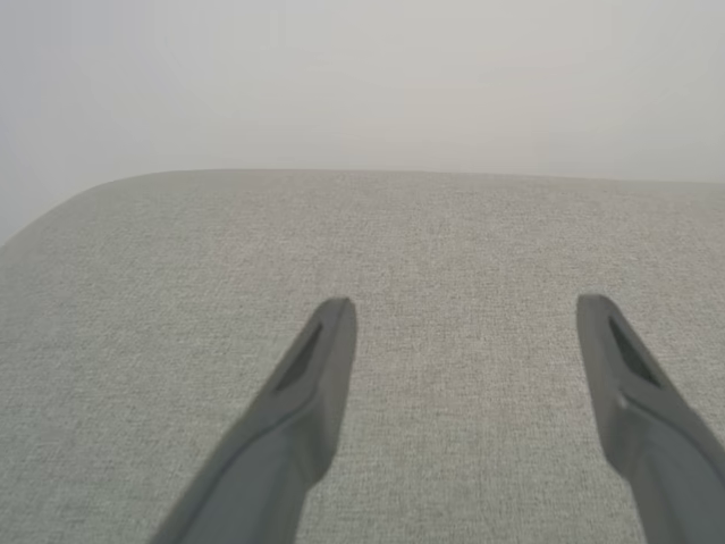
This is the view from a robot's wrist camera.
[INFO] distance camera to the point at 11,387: 316 mm
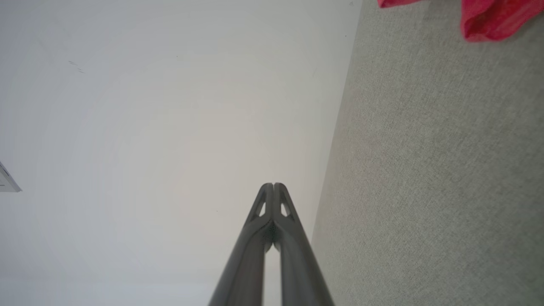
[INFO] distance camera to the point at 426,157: 163 mm
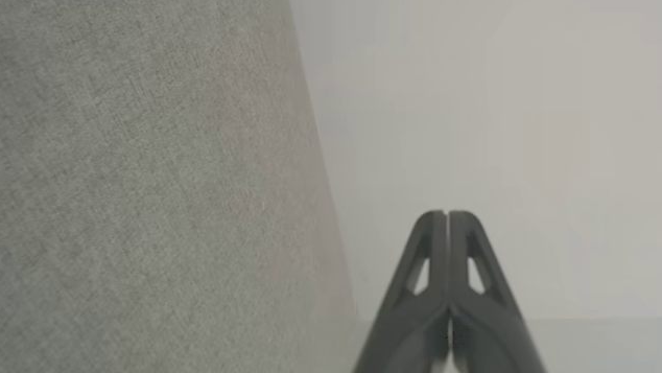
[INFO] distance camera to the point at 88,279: 200 mm
